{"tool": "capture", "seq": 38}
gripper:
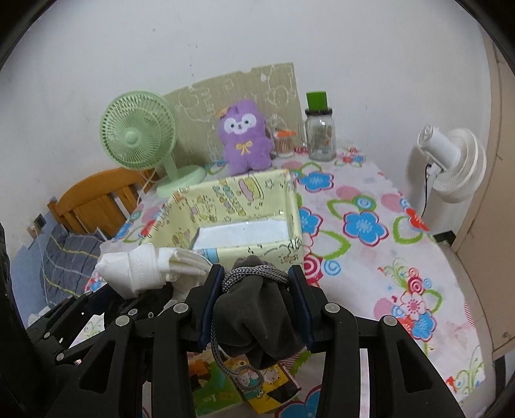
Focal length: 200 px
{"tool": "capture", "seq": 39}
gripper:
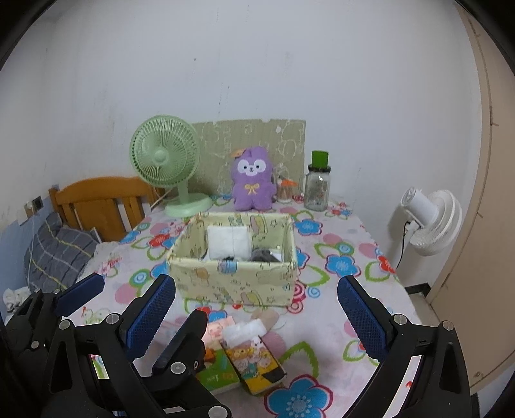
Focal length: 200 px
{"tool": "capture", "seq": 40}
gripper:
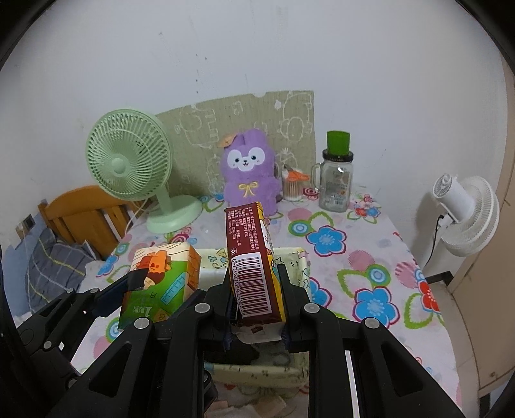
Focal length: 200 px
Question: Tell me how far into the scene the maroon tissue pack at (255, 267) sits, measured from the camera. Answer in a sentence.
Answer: The camera sees the maroon tissue pack at (255, 267) at a depth of 87 mm.

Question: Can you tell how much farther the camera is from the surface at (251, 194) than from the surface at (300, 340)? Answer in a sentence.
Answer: The difference in camera distance, the surface at (251, 194) minus the surface at (300, 340), is 391 mm.

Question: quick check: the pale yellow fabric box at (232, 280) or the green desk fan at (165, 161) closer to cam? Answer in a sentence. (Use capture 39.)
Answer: Depth-wise, of the pale yellow fabric box at (232, 280) and the green desk fan at (165, 161), the nearer is the pale yellow fabric box.

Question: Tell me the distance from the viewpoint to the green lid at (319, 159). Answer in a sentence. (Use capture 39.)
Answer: As far as I can tell, the green lid at (319, 159) is 552 mm from the camera.

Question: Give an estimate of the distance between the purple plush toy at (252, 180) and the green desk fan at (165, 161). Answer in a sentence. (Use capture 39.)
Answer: From the purple plush toy at (252, 180) to the green desk fan at (165, 161) it is 270 mm.

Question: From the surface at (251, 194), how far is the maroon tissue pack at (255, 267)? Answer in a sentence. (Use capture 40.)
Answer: Measured point to point, the surface at (251, 194) and the maroon tissue pack at (255, 267) are 375 mm apart.

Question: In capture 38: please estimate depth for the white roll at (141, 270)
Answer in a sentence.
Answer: The image puts the white roll at (141, 270) at a depth of 109 mm.

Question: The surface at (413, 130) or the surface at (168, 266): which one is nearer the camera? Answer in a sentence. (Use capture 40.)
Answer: The surface at (413, 130) and the surface at (168, 266) differ in depth, and the closer of them is the surface at (168, 266).

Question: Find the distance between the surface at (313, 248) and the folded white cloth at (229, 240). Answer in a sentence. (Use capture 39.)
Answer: Measured point to point, the surface at (313, 248) and the folded white cloth at (229, 240) are 198 mm apart.

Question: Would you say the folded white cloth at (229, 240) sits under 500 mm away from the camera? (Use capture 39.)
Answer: Yep

